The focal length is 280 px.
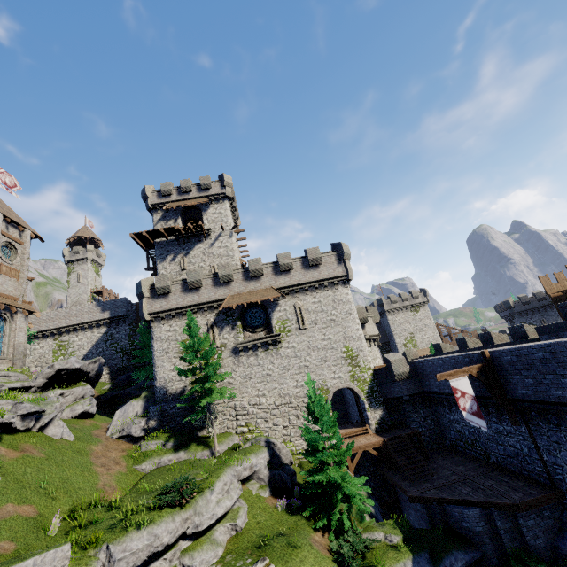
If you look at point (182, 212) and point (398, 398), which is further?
point (182, 212)

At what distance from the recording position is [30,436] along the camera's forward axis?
58.2ft

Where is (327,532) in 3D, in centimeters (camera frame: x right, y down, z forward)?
(235, 1329, 1516)

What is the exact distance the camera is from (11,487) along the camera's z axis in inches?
519

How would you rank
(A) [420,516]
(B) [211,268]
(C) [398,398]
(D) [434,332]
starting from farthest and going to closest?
(D) [434,332]
(B) [211,268]
(C) [398,398]
(A) [420,516]

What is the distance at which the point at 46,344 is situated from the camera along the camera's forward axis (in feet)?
126

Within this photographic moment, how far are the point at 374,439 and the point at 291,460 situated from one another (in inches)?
270

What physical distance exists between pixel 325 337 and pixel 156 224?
2557 cm

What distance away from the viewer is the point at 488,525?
47.1ft

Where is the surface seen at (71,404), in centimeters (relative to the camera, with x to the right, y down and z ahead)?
(-1886, 1075, 2520)

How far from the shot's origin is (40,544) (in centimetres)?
1120

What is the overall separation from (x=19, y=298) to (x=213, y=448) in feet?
81.6

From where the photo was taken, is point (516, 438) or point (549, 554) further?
point (516, 438)

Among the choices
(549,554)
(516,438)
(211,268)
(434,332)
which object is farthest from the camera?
(434,332)

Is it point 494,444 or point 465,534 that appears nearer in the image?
point 465,534

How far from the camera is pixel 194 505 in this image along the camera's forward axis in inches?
554

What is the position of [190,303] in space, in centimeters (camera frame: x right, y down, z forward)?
(-884, 190, 2706)

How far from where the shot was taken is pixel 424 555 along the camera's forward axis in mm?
13219

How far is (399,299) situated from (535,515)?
49.9 m

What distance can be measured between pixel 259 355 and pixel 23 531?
56.3 feet

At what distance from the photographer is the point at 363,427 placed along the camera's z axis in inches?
963

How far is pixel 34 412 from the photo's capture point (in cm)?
1797

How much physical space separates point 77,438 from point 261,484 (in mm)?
13989
